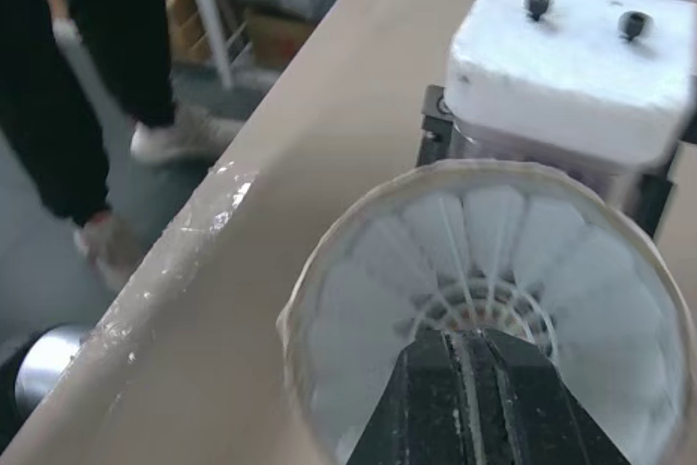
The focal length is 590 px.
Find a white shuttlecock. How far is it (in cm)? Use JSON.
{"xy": [462, 245], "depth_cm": 11.6}
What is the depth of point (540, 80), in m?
0.11
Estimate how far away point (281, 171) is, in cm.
31.2
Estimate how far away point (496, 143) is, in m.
0.13
